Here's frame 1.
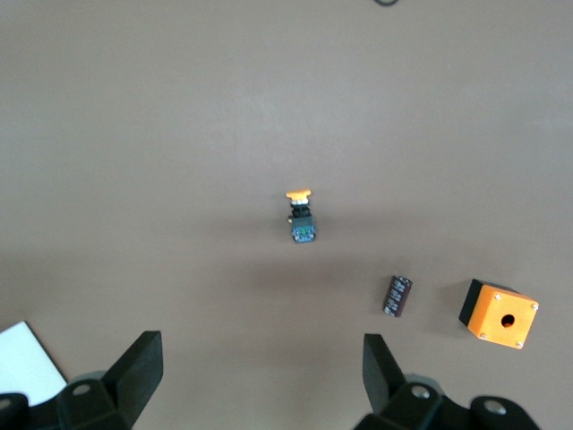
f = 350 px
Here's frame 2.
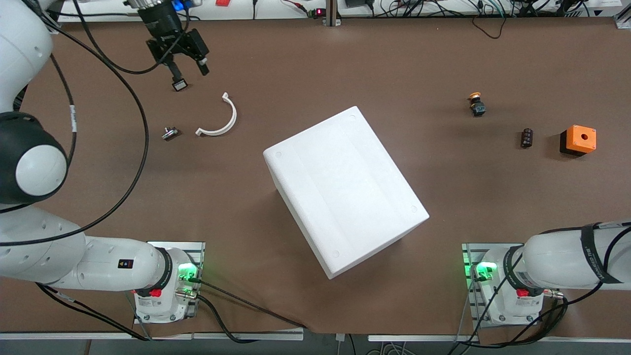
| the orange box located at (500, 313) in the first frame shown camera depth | 0.522 m |
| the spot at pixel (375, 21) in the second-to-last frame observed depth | 0.514 m |
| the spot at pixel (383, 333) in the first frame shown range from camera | 0.589 m |
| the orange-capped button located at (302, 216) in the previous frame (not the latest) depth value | 0.535 m |
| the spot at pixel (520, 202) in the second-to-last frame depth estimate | 0.552 m |
